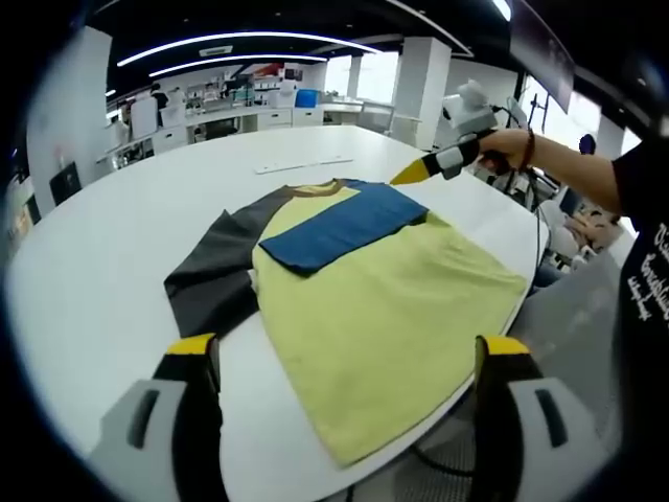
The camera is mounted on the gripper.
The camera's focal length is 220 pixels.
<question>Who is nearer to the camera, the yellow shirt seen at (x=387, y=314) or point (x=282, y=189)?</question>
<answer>the yellow shirt seen at (x=387, y=314)</answer>
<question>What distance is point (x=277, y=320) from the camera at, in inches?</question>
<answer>8.5 inches</answer>
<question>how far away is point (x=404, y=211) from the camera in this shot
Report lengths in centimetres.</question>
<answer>40.7 centimetres</answer>
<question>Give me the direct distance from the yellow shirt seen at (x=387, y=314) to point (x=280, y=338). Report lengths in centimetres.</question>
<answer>11.8 centimetres</answer>
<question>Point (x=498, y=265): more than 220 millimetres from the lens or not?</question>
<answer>yes</answer>
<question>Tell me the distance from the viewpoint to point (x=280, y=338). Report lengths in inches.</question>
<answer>7.9 inches</answer>
